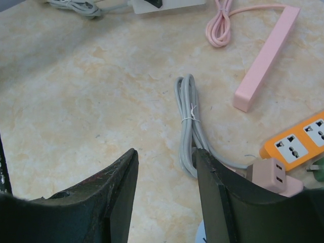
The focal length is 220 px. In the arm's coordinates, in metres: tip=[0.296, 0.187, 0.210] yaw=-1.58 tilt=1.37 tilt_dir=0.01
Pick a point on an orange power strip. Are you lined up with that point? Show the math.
Orange power strip: pixel (319, 133)
Spot straight below the gripper: (184, 200)
Error right in the image ≈ 0.196 m
Error up in the image ≈ 0.081 m
Image right, in the arm's axes = (cos(yaw), sin(yaw)) = (cos(-1.58), sin(-1.58)) = (-0.009, -1.000)
Image up, in the arm's axes = (-sin(yaw), cos(yaw)) = (1.000, -0.009)
Move = error right · image right + error up · image up = 0.196 · (-0.009, -1.000) + 0.081 · (1.000, -0.009) = (0.079, -0.197) m
New position = tip + move = (0.296, 0.187) + (0.079, -0.197) = (0.375, -0.010) m
Distance to move = √(0.079² + (-0.197)²) = 0.212 m
Lined up (within 0.02 m)? 0.212 ≥ 0.02, so no
